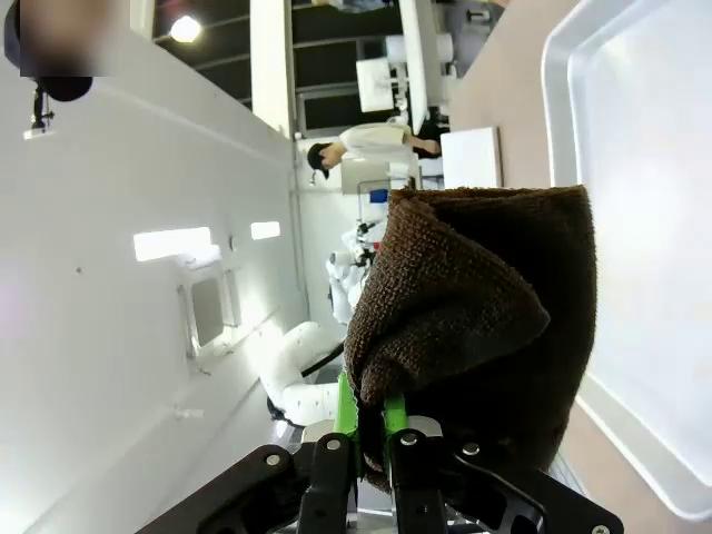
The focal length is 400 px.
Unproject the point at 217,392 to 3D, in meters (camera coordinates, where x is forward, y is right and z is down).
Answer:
(3.043, -1.112, 0.937)

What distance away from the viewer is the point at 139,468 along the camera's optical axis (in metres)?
1.94

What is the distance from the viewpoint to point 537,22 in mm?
391

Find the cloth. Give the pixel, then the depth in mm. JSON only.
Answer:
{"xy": [467, 313], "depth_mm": 116}

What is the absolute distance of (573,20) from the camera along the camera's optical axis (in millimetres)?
280

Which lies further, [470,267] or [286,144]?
[286,144]

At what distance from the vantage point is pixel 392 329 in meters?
0.12

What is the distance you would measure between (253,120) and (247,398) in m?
2.93

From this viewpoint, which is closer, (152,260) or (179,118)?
(152,260)

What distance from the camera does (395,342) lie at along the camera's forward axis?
120mm

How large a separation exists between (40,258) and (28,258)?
0.08m

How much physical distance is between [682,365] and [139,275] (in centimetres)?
254.3

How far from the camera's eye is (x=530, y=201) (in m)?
0.12

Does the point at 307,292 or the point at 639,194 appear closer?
the point at 639,194

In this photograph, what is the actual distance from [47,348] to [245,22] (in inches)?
198.81

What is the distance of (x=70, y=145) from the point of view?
1.65 metres

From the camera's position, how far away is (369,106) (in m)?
4.86

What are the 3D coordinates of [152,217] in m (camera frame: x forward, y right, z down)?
(2.401, -1.320, -0.375)
